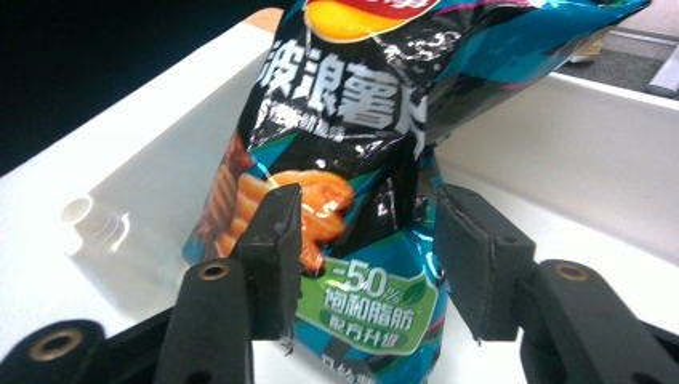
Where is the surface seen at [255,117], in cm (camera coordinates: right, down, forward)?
(-3.7, -3.3, 15.5)

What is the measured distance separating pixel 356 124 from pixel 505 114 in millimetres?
95

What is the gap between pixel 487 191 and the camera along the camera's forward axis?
8.59 inches

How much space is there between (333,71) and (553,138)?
118 mm

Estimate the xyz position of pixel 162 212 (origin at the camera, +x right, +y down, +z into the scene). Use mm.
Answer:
(-106, 12, 208)

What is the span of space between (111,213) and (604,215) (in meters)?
0.261

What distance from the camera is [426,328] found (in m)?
0.140

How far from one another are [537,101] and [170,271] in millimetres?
223

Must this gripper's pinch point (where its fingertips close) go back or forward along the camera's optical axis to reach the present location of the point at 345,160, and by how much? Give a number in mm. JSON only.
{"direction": "forward", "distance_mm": 26}

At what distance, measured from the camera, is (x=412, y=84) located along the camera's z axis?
4.83 inches

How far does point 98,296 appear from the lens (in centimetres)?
23.1

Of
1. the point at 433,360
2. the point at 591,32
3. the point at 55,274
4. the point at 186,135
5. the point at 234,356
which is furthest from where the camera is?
the point at 55,274

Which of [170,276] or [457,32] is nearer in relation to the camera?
[457,32]

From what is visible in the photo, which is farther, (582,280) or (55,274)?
(55,274)

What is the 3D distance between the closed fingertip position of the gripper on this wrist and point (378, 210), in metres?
0.025

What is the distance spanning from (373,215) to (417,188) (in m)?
0.020

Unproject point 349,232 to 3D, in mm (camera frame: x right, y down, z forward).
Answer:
(4, 16, 138)

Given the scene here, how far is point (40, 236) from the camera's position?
274 millimetres

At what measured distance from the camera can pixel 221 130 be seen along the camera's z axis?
220 mm

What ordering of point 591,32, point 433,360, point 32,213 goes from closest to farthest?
1. point 591,32
2. point 433,360
3. point 32,213

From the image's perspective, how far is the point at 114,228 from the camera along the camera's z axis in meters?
0.181

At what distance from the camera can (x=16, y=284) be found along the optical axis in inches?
9.86

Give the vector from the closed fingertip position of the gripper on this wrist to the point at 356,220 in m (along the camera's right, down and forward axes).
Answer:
(-0.002, 0.005, 0.025)

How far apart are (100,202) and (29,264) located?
0.474 feet

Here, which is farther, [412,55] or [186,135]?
[186,135]

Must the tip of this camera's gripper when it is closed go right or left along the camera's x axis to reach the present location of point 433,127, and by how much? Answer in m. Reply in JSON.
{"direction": "right", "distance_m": 0.029}

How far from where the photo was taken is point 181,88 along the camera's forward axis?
36.7cm
